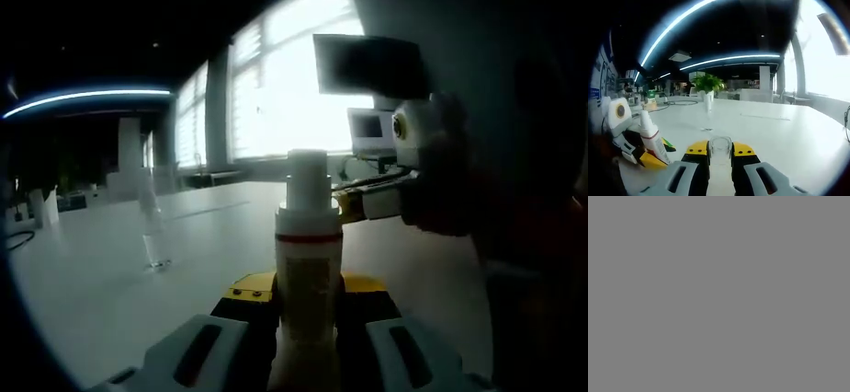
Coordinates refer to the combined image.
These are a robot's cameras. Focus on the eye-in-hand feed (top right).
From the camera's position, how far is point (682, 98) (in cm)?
116.0

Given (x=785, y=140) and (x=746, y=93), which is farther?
(x=746, y=93)

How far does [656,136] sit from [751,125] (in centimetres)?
32.9

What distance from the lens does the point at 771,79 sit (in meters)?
4.555

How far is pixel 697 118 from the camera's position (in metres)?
0.416

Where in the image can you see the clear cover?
(720, 148)

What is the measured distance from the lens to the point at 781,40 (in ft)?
6.363

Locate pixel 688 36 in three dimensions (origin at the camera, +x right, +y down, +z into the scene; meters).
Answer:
(-1.099, -2.123, 2.105)

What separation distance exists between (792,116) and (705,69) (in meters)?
5.312

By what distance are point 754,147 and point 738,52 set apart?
384.1 cm

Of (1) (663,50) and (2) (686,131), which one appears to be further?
(1) (663,50)

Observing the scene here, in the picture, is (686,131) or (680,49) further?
(680,49)

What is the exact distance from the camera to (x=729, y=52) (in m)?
3.296

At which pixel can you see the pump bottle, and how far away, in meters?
[653, 138], 0.083 meters

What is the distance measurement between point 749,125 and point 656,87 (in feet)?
19.199

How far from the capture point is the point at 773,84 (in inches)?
177.18

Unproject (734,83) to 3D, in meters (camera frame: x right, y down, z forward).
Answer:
(0.706, -1.026, 5.074)

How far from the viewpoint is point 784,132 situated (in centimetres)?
24.6

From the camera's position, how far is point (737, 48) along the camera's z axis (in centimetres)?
295.5

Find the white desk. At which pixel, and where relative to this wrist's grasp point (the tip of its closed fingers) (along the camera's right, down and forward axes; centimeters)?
(784, 139), offset (18.4, 6.7, 7.4)

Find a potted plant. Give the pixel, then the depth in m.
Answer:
(707, 86), 0.852 m
